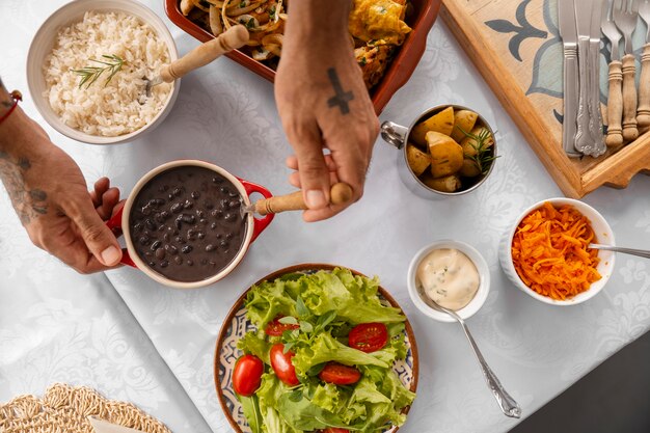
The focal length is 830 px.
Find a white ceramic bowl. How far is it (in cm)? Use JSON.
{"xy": [600, 239], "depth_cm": 83.9}
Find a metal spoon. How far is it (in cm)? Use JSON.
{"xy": [485, 368], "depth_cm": 82.1}
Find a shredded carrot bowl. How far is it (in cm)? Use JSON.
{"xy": [558, 251], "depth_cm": 83.1}
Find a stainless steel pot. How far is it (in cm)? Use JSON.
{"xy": [403, 167], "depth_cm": 84.2}
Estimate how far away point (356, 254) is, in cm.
87.7
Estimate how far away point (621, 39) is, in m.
0.879
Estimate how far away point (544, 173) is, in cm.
88.7
